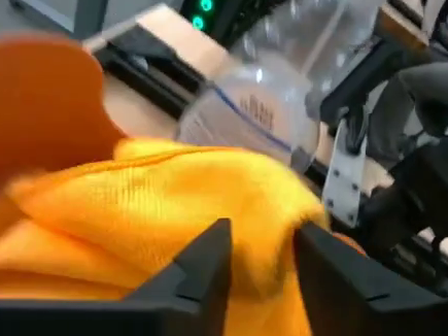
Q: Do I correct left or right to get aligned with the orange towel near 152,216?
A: left
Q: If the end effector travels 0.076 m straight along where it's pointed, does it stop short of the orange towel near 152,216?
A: no
